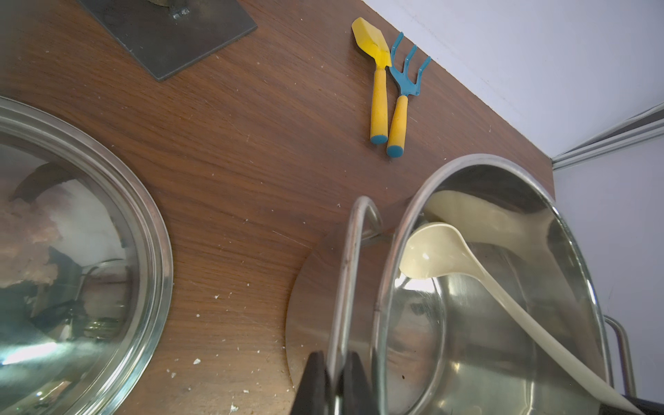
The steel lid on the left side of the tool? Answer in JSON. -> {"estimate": true}
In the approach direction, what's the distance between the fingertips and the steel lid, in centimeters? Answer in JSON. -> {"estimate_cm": 9.2}
